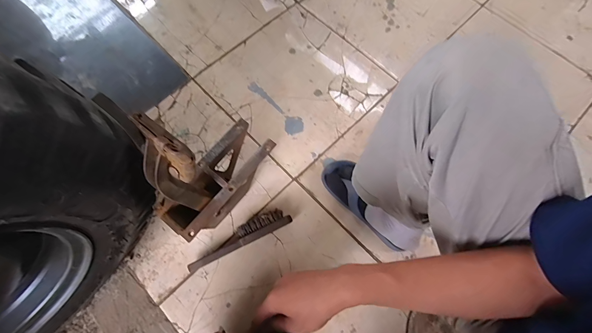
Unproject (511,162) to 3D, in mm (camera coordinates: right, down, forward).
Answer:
(215, -4, 290)

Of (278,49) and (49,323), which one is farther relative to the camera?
(278,49)

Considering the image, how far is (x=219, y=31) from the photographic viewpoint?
0.86 meters

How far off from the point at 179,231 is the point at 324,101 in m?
0.49

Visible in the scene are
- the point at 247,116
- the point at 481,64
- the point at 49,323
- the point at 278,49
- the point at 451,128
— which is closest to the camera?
the point at 481,64

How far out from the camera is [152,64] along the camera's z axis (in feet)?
2.61

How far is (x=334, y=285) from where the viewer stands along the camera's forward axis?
0.34 metres

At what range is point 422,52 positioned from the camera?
84.8cm

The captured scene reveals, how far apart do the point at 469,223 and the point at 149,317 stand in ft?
2.10

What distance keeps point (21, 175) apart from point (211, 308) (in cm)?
47.1

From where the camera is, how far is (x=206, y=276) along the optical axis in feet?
2.11

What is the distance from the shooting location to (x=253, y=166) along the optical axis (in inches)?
23.46

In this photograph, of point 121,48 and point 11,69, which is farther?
point 121,48

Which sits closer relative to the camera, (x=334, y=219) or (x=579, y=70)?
(x=334, y=219)

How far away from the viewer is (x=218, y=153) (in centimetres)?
59.8

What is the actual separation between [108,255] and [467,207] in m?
0.57

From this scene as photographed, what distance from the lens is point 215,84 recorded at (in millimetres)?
805

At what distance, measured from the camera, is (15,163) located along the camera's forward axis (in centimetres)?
25.3

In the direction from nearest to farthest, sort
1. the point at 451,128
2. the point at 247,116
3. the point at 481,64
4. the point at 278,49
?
the point at 481,64 < the point at 451,128 < the point at 247,116 < the point at 278,49

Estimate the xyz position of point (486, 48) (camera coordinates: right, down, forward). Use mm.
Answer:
(174, -108, 266)

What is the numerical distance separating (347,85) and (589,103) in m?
0.67

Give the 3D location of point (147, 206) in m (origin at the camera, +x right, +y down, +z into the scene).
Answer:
(-0.273, 0.074, 0.535)

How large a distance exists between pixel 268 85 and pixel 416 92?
55.9cm
